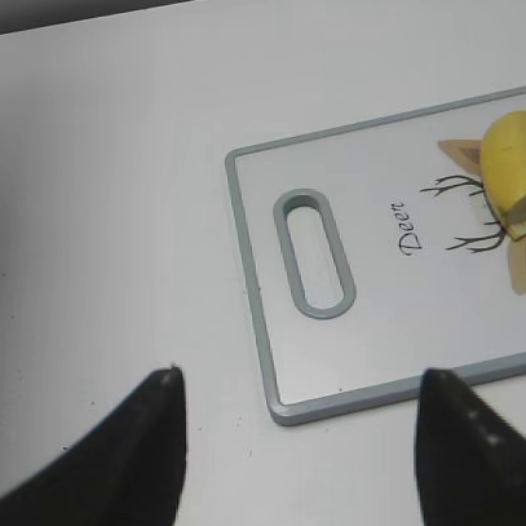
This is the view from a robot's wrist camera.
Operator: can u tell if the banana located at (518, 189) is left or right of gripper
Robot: Right
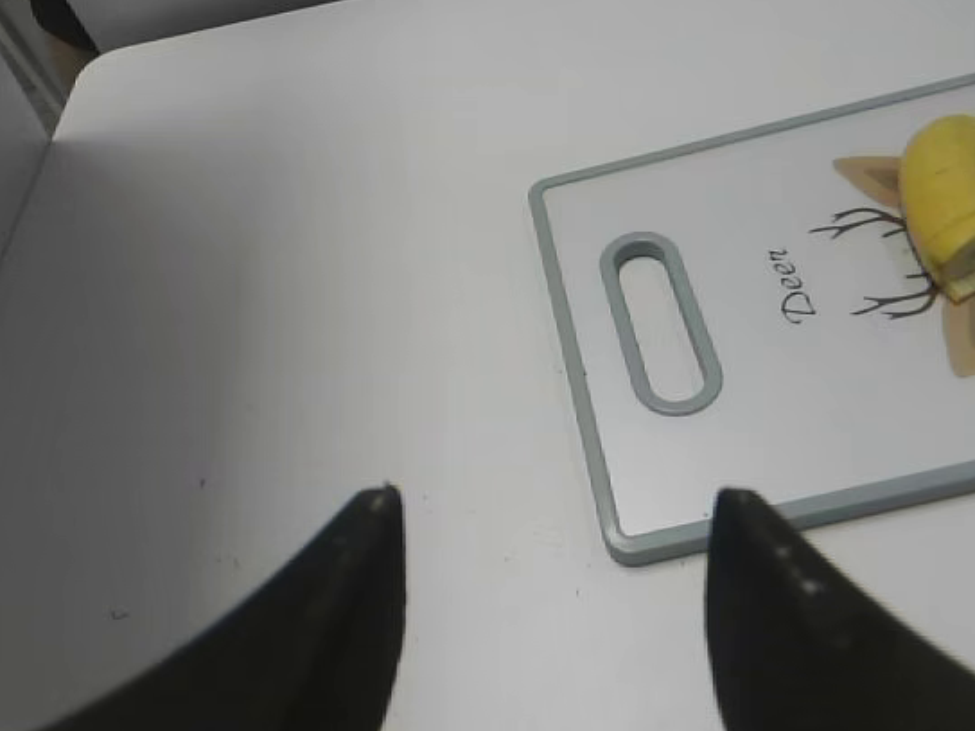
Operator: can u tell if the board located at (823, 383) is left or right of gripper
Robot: Right
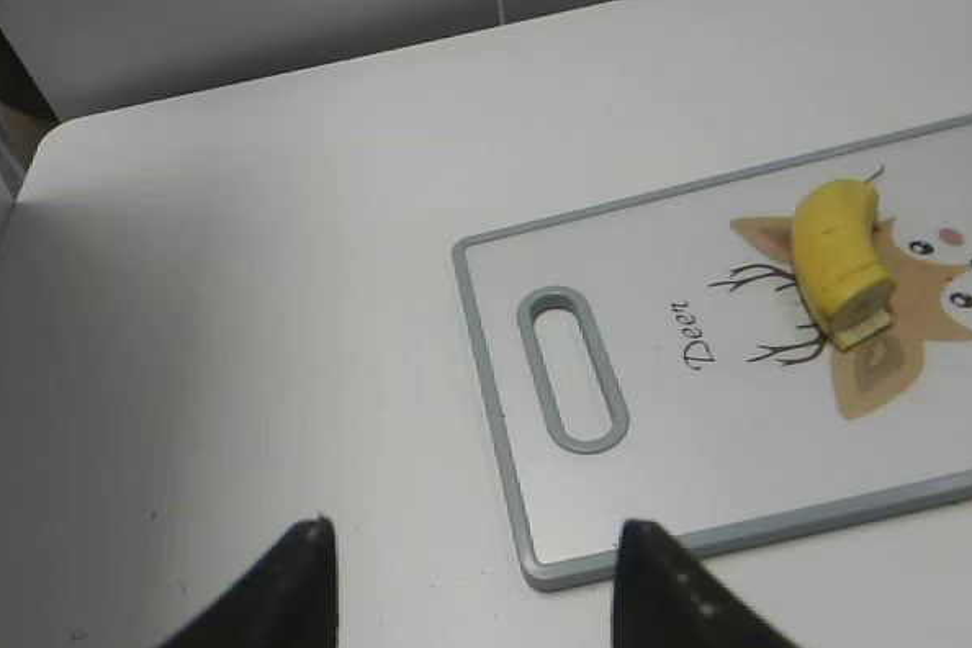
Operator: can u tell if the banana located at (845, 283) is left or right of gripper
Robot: Right
